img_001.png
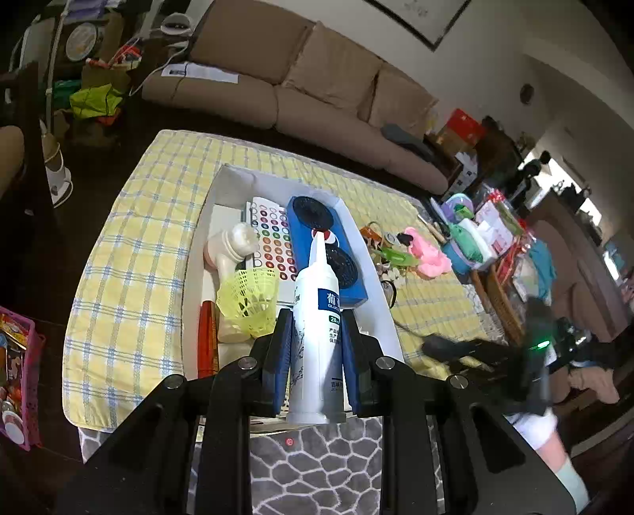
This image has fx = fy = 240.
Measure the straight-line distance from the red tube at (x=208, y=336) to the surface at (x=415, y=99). I get 193.5 centimeters.
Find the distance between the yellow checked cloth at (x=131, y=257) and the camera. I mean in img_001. I'd say 22.7 centimeters.
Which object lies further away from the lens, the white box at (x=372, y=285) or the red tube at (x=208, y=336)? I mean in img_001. The white box.
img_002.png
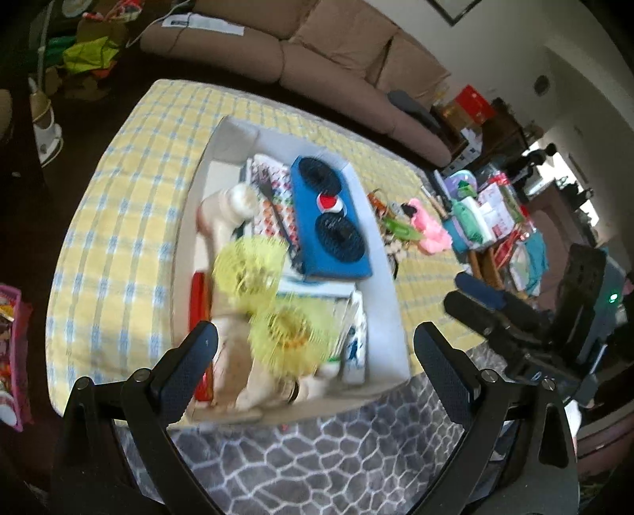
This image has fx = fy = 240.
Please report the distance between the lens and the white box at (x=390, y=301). 24.9 centimeters.
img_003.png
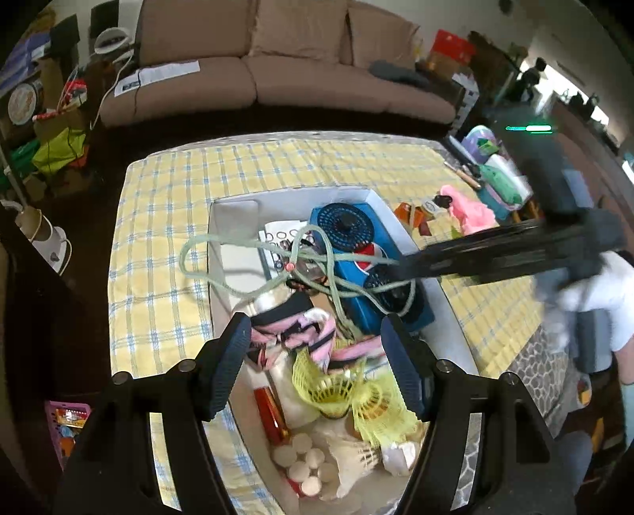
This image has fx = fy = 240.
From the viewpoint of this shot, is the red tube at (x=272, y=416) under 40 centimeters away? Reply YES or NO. YES
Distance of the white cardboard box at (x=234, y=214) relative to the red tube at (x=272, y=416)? ~20.1 centimeters
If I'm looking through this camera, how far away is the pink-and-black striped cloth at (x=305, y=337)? The depth is 18.0 centimeters.
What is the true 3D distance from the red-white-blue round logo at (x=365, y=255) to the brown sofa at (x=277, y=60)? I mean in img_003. About 117.4 centimeters, straight-line.
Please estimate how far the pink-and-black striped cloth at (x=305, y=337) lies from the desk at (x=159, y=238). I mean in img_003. The distance is about 22.6 centimeters.
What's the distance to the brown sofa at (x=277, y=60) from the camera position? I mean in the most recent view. Roughly 89.9 centimeters.
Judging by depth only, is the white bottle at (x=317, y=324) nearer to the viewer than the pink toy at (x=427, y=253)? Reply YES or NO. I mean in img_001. YES
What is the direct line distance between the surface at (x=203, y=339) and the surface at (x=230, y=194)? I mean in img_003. Approximately 20.8 centimeters.
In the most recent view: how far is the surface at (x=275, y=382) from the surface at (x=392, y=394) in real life Roughly 10.3 centimeters.
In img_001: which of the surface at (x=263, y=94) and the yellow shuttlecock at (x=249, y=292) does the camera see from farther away That's the surface at (x=263, y=94).
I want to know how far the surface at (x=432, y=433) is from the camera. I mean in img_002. It's roughly 26.8 centimeters from the lens.
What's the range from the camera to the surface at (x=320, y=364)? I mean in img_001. Maybe 9.2 centimeters.
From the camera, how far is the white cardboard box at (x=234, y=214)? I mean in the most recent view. 24.5 centimeters from the camera.
